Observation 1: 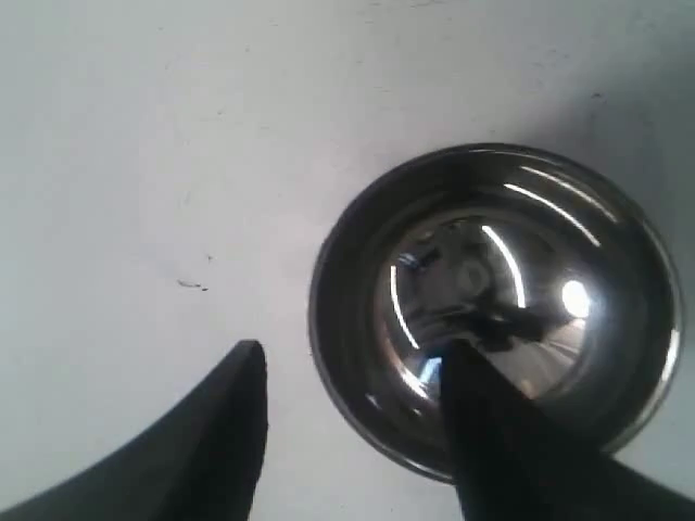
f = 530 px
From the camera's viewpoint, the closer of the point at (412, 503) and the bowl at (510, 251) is the bowl at (510, 251).
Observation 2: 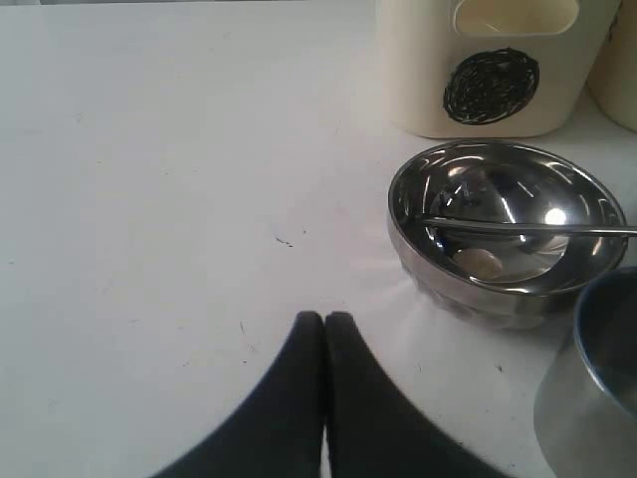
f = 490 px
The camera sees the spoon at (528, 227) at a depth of 25.6 cm.
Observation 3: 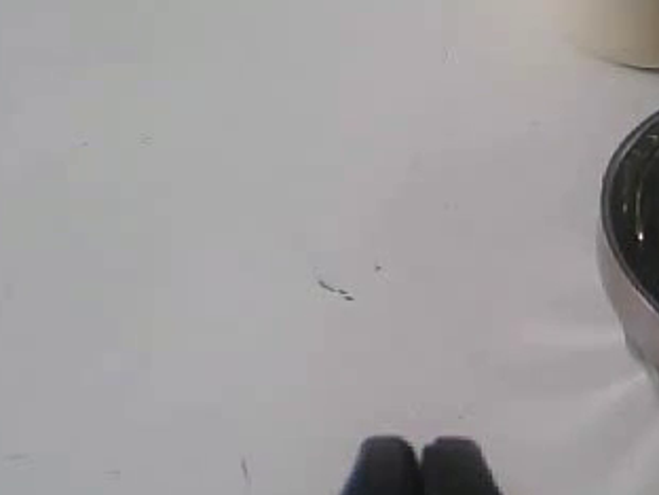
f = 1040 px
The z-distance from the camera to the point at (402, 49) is 42.1 cm.
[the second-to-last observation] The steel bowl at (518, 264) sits 25.9 cm from the camera.
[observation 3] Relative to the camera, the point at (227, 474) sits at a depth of 27.1 cm.
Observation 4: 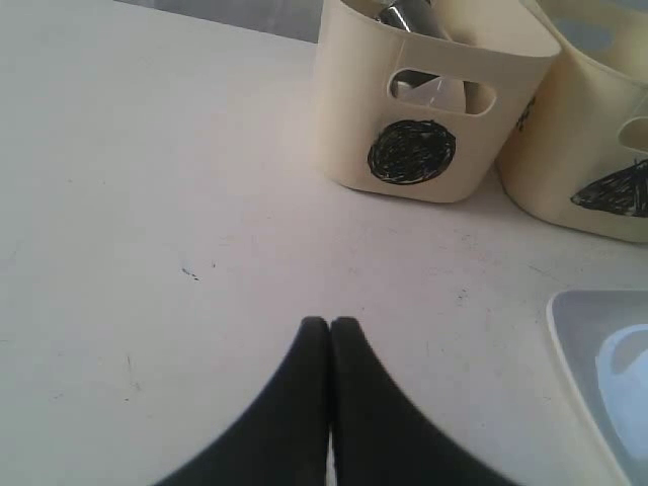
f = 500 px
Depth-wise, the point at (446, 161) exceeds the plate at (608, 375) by 7.5 cm.
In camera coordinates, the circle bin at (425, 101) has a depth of 37.2 cm.
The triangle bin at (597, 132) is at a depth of 38.0 cm.
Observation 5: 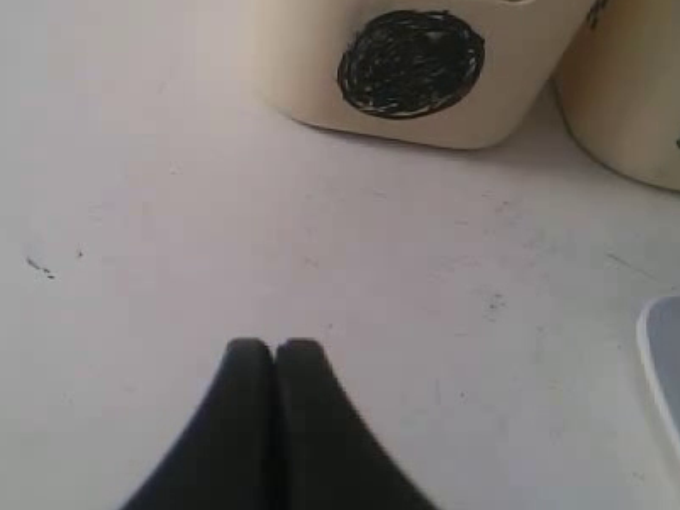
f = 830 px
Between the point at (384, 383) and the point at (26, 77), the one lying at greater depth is the point at (26, 77).
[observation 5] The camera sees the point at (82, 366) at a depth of 27.5 cm.
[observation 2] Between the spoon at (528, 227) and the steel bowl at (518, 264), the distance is 2.0 cm.
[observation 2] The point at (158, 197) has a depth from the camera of 35.5 cm.
